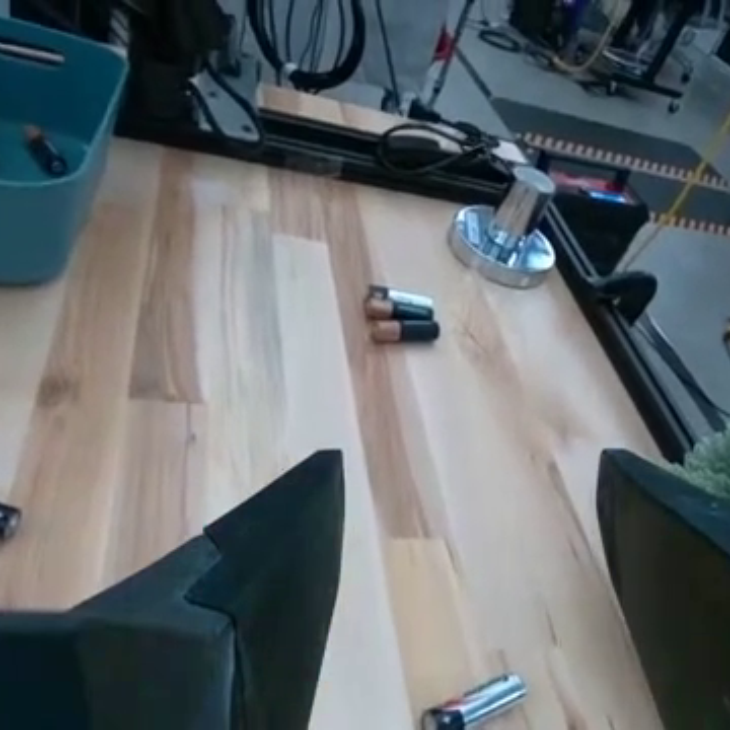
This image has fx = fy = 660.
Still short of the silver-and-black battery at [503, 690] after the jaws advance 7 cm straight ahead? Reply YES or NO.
YES
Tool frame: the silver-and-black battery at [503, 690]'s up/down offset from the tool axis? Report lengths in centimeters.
down: 18.4 cm
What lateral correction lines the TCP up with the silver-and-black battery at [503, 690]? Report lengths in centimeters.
right: 3.2 cm
